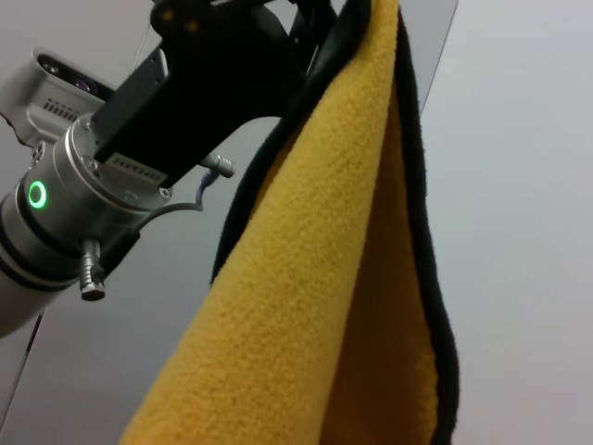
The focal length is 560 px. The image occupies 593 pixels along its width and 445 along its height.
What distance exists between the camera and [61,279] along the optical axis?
316 millimetres

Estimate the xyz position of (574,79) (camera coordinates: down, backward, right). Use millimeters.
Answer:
(-158, -618, 297)

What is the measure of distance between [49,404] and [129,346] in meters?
0.098

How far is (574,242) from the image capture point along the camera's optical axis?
1.805 ft

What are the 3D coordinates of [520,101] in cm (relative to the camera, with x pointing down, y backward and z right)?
(-14.5, -67.1, 25.7)

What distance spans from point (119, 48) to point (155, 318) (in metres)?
0.302

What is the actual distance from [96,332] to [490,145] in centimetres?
50.7

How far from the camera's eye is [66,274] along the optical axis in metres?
0.314

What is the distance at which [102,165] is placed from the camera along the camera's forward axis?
0.917 feet

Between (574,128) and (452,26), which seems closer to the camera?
(574,128)

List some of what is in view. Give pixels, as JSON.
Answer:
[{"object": "towel", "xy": [315, 278]}]

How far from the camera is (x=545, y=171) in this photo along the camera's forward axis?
607 mm

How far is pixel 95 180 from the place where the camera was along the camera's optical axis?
27.7cm

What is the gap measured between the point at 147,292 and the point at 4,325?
30.6cm

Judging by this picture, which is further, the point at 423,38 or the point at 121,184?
the point at 423,38

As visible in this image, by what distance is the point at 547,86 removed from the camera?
64.5cm

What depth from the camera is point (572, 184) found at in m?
0.574

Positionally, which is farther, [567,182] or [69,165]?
[567,182]
